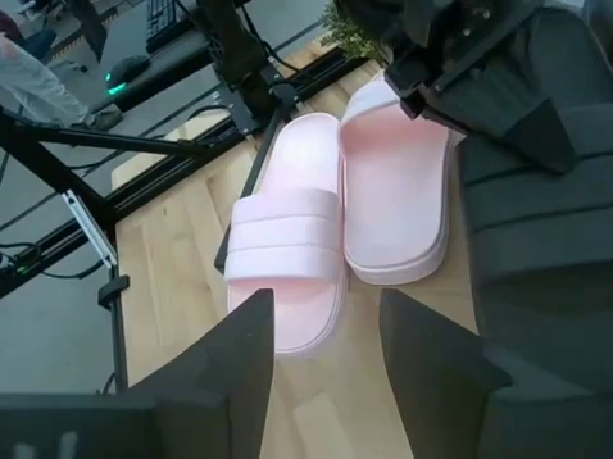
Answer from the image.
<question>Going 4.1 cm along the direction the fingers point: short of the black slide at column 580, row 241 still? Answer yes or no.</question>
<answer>yes</answer>
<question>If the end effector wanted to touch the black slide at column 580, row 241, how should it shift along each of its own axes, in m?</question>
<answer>right by 0.131 m, then down by 0.020 m, then forward by 0.094 m</answer>
